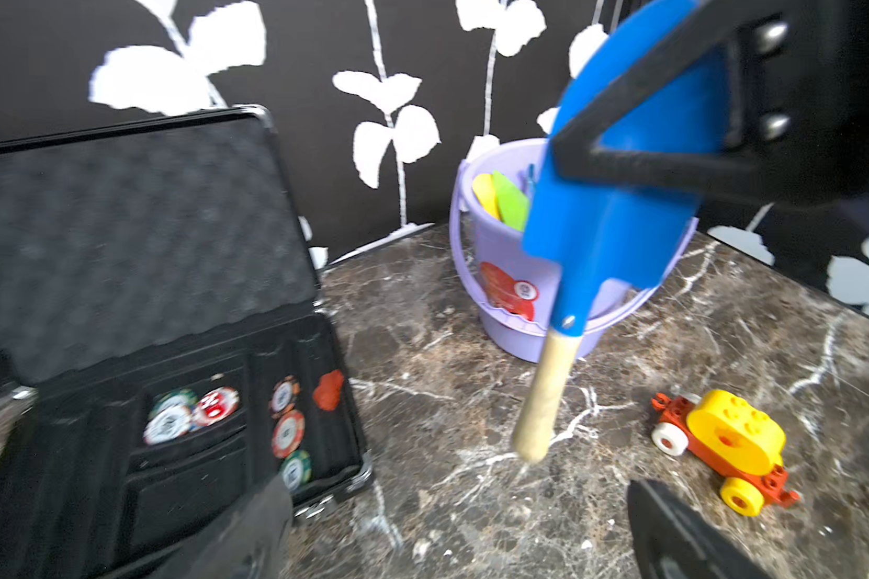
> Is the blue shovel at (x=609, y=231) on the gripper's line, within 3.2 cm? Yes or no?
no
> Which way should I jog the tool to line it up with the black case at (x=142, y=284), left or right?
left
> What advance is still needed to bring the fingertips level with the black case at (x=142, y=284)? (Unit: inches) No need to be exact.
10 in
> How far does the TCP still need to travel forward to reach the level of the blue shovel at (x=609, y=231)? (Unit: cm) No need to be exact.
7 cm
